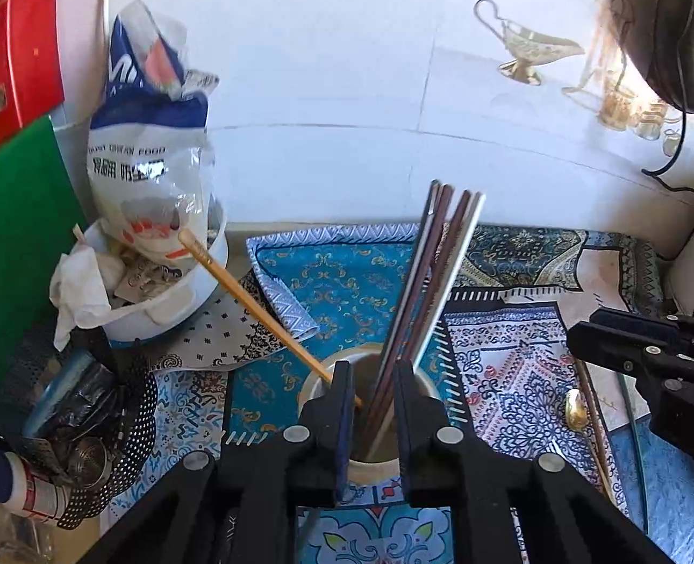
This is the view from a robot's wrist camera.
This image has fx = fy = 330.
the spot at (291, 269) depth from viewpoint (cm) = 40.7
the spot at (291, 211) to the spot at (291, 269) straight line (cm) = 7.1
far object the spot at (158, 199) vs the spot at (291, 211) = spot at (291, 211)
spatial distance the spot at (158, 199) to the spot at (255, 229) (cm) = 16.6
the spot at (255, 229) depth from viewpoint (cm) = 39.2
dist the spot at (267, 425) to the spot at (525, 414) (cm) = 25.3
